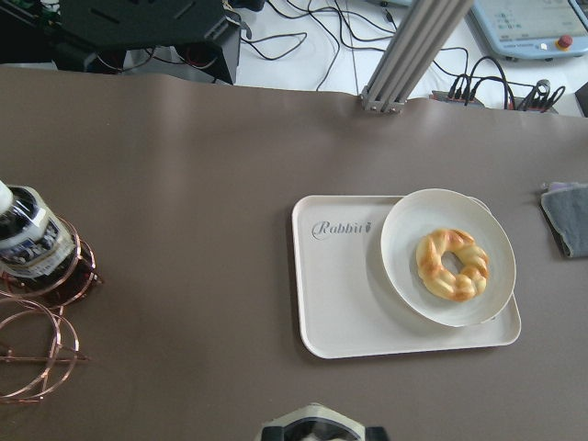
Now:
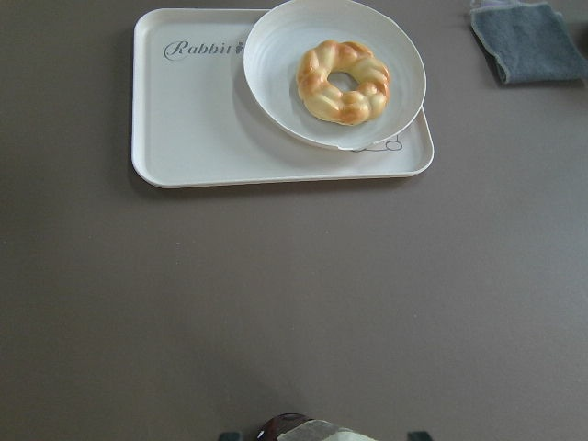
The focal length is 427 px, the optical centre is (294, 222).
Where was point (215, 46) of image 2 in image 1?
[350, 226]
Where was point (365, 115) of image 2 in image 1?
[471, 296]
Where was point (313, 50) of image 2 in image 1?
[430, 237]
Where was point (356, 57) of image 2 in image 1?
[462, 244]
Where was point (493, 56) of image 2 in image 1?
[560, 234]
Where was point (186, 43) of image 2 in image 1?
[327, 223]
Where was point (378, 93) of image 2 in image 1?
[481, 278]
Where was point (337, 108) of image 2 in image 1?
[452, 291]
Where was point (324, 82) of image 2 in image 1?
[441, 267]
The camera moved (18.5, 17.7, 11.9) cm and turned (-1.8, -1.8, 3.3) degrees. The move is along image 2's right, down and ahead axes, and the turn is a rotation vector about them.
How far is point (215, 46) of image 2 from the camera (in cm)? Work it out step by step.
In image 1: (350, 226)
Lens distortion: small
With the camera's turn undone = (350, 226) rotated by (1.8, 1.8, -3.3) degrees = (363, 209)
Parallax in y = 209 - 46 = 163 px
Pixels from centre = 209 - 222 = -13 px
Depth = (focal length × move down - pixels from centre × move ahead) / parallax = (427 × 17.7 - (-13) × 11.9) / 163 = (7557.9 - (-154.7)) / 163 = 7712.6 / 163 = 47.3 cm
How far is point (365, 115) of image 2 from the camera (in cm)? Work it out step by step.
In image 1: (471, 296)
Lens distortion: small
With the camera's turn undone = (471, 296) rotated by (1.8, 1.8, -3.3) degrees = (490, 272)
Parallax in y = 272 - 115 = 157 px
Pixels from centre = 272 - 222 = 50 px
Depth = (focal length × move down - pixels from centre × move ahead) / parallax = (427 × 17.7 - 50 × 11.9) / 157 = (7557.9 - 595) / 157 = 6962.9 / 157 = 44.3 cm
